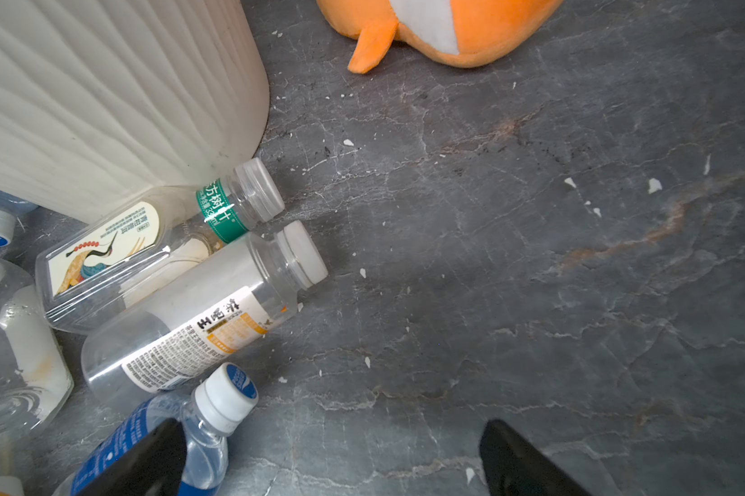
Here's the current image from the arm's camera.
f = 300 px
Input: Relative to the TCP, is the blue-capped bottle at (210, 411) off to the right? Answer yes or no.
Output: no
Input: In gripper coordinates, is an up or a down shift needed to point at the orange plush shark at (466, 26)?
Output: up
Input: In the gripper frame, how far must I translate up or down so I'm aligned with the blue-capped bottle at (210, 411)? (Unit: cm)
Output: down by 5.4 centimetres
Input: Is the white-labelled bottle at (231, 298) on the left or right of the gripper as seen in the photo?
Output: left
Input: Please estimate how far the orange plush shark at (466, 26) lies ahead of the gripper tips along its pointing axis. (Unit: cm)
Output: about 16.7 centimetres
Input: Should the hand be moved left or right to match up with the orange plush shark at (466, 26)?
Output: right
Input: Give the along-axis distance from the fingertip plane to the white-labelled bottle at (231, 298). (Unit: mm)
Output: about 82 millimetres
